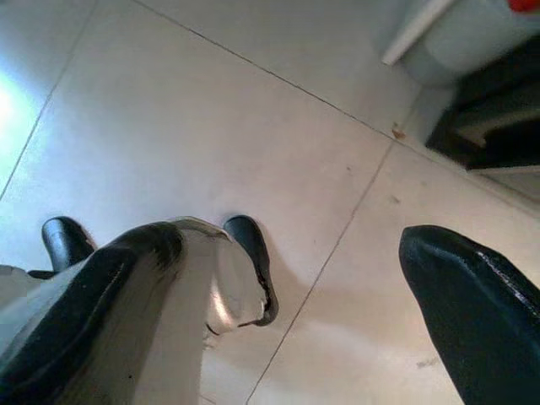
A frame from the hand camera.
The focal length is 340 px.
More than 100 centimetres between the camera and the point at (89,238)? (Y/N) N
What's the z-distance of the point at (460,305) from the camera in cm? 7.5
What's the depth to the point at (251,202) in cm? 62.7
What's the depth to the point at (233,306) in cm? 31.6
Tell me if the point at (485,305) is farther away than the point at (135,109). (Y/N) N
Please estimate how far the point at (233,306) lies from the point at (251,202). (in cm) 32.4
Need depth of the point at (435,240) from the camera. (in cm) 8.5
